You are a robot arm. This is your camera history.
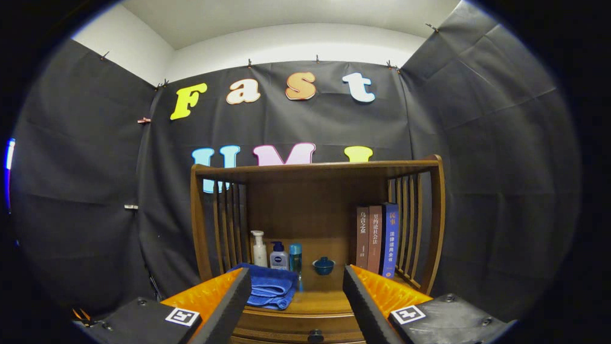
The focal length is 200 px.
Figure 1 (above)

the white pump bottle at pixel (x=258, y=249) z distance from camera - 598mm.
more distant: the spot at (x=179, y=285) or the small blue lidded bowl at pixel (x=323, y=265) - The spot at (x=179, y=285).
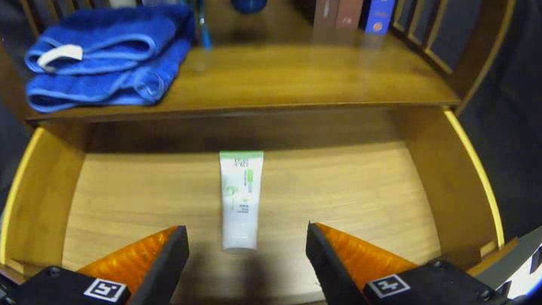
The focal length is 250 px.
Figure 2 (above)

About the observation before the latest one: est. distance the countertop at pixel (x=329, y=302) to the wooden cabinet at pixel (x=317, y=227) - 365mm.
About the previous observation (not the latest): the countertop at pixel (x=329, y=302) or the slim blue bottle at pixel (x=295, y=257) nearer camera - The countertop.
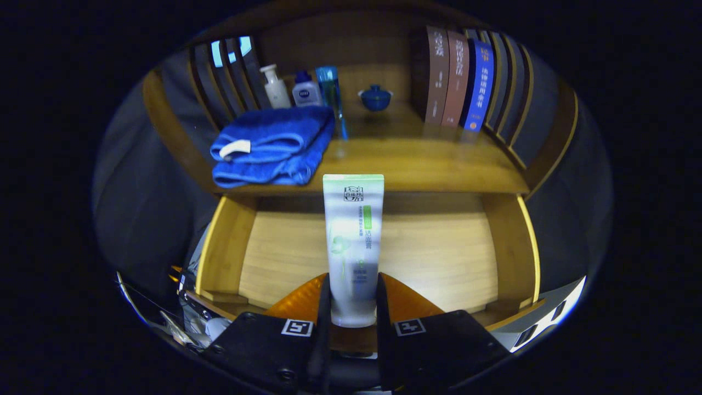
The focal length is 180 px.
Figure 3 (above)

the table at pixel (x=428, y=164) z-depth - 228mm.
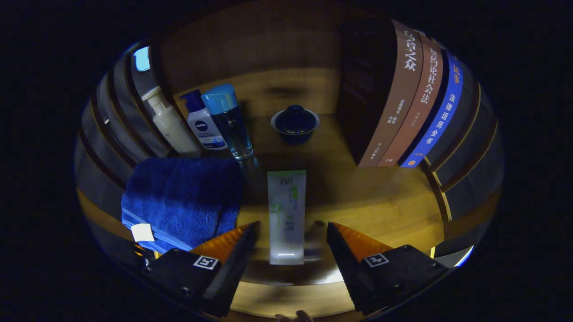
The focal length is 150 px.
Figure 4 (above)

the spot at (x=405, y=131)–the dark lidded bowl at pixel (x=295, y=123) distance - 150mm.
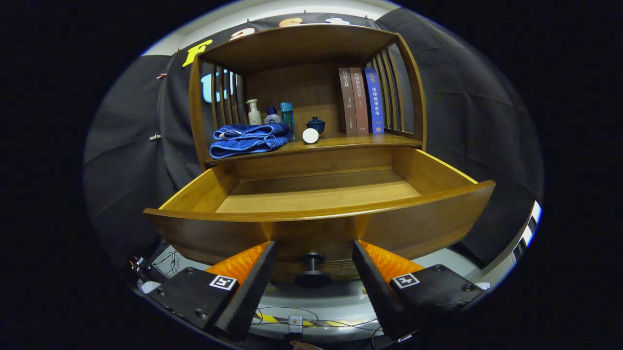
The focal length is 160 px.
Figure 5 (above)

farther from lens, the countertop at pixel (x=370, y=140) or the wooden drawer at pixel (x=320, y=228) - The countertop.
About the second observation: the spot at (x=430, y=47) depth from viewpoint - 262mm.
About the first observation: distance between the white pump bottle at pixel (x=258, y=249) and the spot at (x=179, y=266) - 955mm.
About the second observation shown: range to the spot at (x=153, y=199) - 268mm.
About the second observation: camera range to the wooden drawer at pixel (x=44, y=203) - 191mm.
